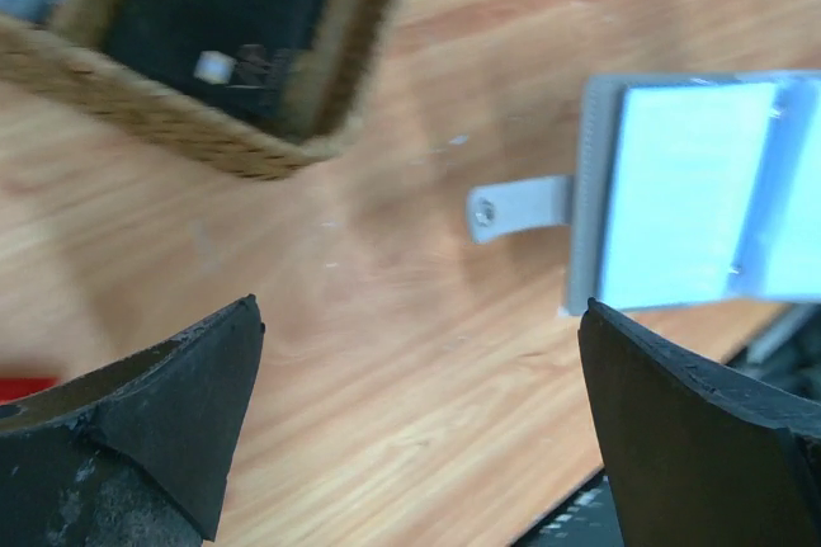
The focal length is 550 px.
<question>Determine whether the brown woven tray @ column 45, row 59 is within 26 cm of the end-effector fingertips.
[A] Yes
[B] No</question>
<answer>[A] Yes</answer>
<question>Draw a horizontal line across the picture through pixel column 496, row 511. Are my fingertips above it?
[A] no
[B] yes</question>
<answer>[B] yes</answer>
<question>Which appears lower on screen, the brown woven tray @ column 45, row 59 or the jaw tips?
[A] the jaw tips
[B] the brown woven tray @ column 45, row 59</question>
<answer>[A] the jaw tips</answer>
